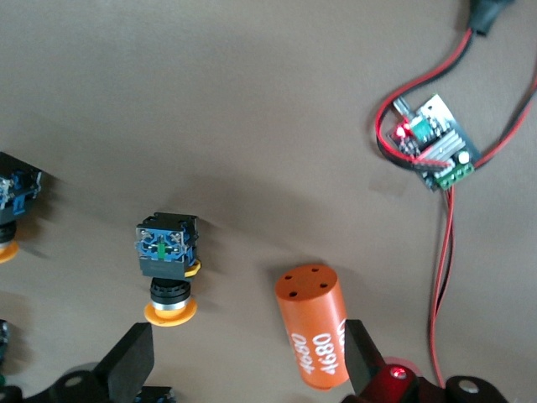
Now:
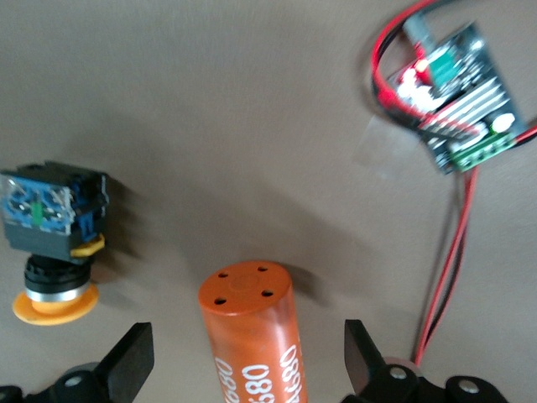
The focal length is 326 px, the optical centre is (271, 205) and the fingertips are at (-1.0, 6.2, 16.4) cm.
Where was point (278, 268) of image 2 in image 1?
[326, 267]
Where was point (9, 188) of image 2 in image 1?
[142, 236]
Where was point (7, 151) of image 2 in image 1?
[127, 209]
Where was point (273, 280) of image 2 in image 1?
[324, 276]
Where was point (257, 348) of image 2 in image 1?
[321, 322]
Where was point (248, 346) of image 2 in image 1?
[315, 322]
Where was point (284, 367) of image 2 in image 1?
[340, 334]
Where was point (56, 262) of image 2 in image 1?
[175, 282]
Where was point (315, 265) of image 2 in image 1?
[351, 263]
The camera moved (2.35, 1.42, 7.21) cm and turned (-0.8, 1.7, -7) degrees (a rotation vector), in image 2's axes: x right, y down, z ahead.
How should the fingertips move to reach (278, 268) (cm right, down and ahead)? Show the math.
Match in image 1: (326, 267)
Lens distortion: small
Corrected for the turn = (326, 267) rotated by (0.8, -1.7, 7) degrees = (308, 268)
Parallax in x = 308 − 278 = 30 px
Pixels from centre = 308 − 271 = 37 px
Depth = (focal length × move right − pixels from centre × move ahead) ÷ parallax = (326 × 2.35 − 37 × 7.21) ÷ 30 = (766.1 − 266.77) ÷ 30 = 499.33 ÷ 30 = 16.6 cm
Right of the camera = (x − centre x) × depth ÷ focal length = (278 − 271) × 16.6 ÷ 326 = 0.4 cm
Down from the camera = (y − centre y) × depth ÷ focal length = (268 − 205) × 16.6 ÷ 326 = 3.2 cm
From the fingertips = (right, down, depth) − fingertips = (0.4, 3.2, 16.6) − (-1.0, 6.2, 16.4) = (1.4, -3.0, 0.2) cm
Between the fingers? no
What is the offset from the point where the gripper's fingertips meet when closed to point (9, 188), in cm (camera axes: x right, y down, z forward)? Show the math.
Match in image 1: (142, 236)
Lens distortion: small
Corrected for the turn = (142, 236) rotated by (0.8, -1.7, 7) degrees = (128, 215)
Parallax in x = 128 − 9 = 119 px
Pixels from centre = 128 − 271 = -143 px
Depth = (focal length × move right − pixels from centre × move ahead) ÷ parallax = (326 × 2.35 − (-143) × 7.21) ÷ 119 = (766.1 − (-1031.03)) ÷ 119 = 1797.13 ÷ 119 = 15.1 cm
Right of the camera ≈ -12.3 cm
Down from the camera ≈ -0.8 cm
From the fingertips = (right, down, depth) − fingertips = (-12.3, -0.8, 15.1) − (-1.0, 6.2, 16.4) = (-11.3, -7.0, -1.3) cm
Between the fingers? no
